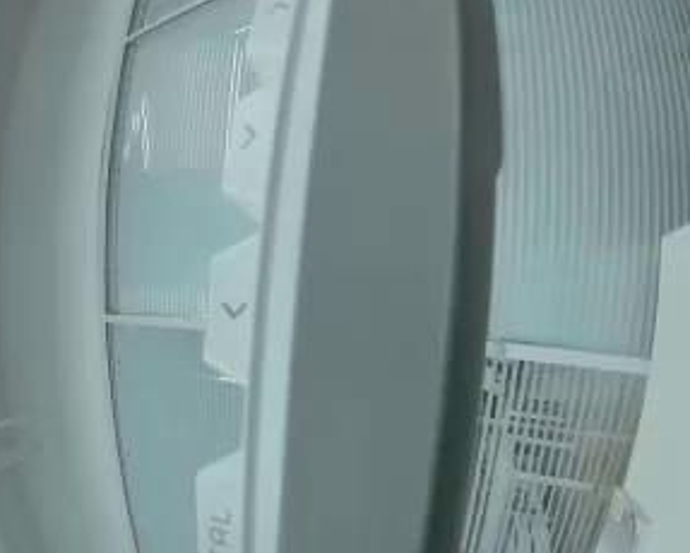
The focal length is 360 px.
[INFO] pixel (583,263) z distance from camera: 63.9 centimetres.
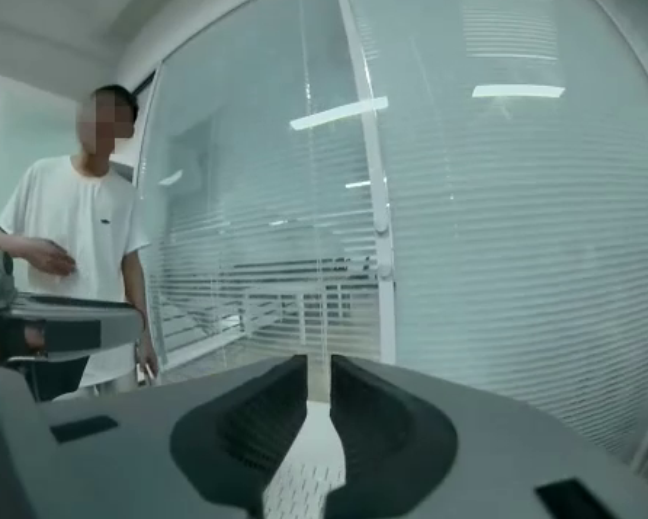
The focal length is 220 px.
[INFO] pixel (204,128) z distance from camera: 60.7 centimetres.
